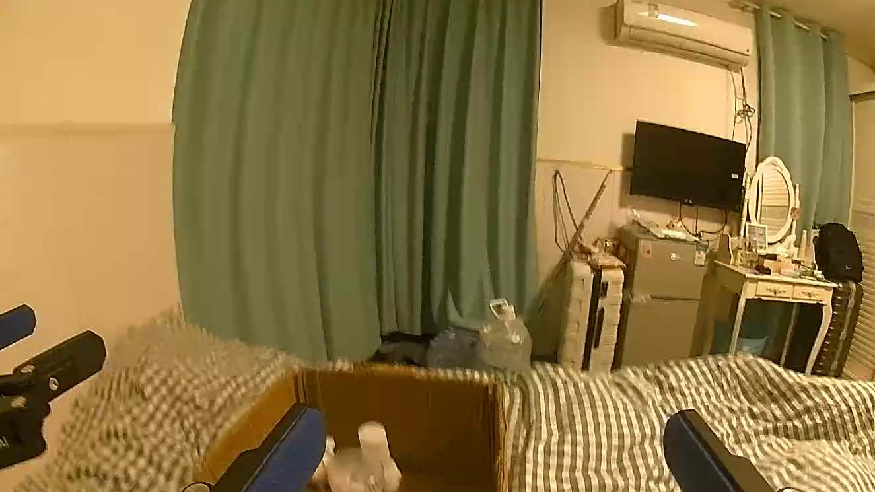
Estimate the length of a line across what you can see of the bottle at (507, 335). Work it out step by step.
Actual size: about 23.3 cm
Edge pixels: (480, 335), (529, 335)
Size in the image = 529 - 480 = 49 px
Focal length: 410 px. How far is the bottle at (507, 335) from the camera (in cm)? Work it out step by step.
Distance = focal length * actual size / size in the image = 410 * 23.3 / 49 = 195.0 cm
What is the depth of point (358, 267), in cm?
214.1
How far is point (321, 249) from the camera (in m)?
1.692
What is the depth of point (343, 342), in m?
1.928
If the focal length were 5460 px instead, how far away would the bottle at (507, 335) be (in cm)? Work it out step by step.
Distance = focal length * actual size / size in the image = 5460 * 23.3 / 49 = 2596.3 cm
